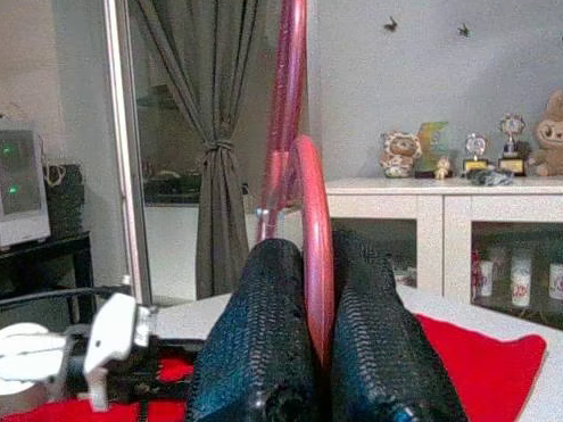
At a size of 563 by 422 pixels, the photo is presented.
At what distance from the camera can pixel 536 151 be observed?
1.295 m

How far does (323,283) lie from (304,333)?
0.010m

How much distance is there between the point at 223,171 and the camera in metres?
1.684

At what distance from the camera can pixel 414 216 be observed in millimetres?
1163

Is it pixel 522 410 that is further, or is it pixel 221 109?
pixel 221 109

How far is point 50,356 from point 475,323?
25.01 inches

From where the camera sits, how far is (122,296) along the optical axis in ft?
1.172

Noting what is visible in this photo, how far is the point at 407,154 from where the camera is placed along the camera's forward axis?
1453mm

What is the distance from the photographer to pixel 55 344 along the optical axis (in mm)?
372

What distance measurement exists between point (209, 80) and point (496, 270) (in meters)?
1.131

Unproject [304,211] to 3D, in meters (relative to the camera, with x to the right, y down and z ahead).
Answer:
(0.004, 0.000, 0.085)

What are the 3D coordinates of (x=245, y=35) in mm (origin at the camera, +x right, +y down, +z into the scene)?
(-130, -622, 1615)

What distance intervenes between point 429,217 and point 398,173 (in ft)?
1.049

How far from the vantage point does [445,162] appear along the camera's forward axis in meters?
1.366

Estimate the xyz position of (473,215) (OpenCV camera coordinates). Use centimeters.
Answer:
(45.7, 1.1, 110.3)

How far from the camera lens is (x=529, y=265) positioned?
1118 mm

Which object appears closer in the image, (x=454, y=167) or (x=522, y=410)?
(x=522, y=410)

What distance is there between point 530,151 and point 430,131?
0.280 metres

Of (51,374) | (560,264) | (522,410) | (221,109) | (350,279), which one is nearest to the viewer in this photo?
(350,279)

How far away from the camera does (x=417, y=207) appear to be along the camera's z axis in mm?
1158

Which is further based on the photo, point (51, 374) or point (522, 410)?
point (522, 410)

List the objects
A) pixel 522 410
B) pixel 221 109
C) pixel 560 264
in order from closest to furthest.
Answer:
1. pixel 522 410
2. pixel 560 264
3. pixel 221 109

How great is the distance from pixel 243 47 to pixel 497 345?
1313mm
